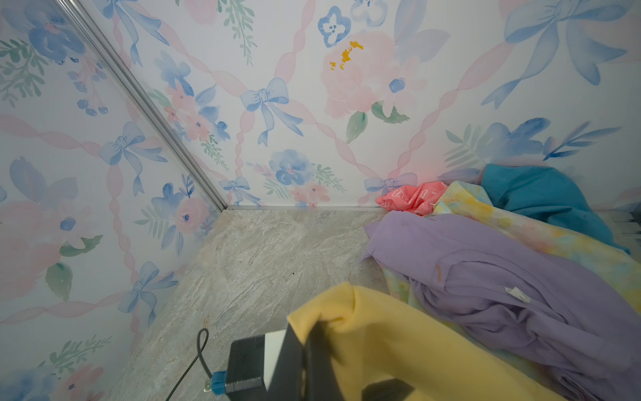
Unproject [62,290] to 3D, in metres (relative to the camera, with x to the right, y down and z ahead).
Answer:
(-0.581, 0.204, 0.538)

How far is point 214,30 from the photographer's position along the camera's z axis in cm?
51.3

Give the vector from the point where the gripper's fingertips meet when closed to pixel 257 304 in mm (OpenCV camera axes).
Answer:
(-123, 215, 512)

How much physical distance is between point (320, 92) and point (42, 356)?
85.4cm

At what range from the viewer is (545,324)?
0.311m

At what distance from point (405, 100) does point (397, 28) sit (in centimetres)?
13.0

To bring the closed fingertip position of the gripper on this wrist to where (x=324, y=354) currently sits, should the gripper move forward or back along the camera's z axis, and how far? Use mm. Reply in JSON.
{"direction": "back", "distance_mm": 24}

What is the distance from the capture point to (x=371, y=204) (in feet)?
2.366

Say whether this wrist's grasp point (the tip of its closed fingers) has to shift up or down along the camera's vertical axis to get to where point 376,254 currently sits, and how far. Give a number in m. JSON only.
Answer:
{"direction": "down", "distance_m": 0.059}

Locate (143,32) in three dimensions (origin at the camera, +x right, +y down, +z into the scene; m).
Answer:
(-0.403, -0.397, 0.567)

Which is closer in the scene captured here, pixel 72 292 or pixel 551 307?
pixel 551 307

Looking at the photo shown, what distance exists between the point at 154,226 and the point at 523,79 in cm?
99.6

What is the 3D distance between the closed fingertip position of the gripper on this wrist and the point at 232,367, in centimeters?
8.2

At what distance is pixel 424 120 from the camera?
503 millimetres

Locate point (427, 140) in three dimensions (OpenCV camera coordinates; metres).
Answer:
(0.293, -0.133, 0.530)

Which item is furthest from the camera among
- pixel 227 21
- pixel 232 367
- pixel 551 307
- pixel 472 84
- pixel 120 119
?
pixel 120 119

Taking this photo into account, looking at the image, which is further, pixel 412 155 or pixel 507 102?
pixel 412 155

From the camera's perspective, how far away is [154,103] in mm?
714

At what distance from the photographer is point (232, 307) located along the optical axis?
625 mm

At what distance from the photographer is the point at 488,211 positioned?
0.436 meters

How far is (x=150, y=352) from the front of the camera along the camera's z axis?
0.611m

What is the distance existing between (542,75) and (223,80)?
0.665 m

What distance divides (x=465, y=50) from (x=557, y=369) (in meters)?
0.485

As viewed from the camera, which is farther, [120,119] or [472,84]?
[120,119]

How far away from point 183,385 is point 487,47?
2.964ft

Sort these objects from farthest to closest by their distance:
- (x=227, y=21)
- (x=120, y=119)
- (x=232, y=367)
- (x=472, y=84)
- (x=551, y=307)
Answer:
1. (x=120, y=119)
2. (x=227, y=21)
3. (x=472, y=84)
4. (x=551, y=307)
5. (x=232, y=367)

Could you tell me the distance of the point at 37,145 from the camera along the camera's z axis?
0.506 meters
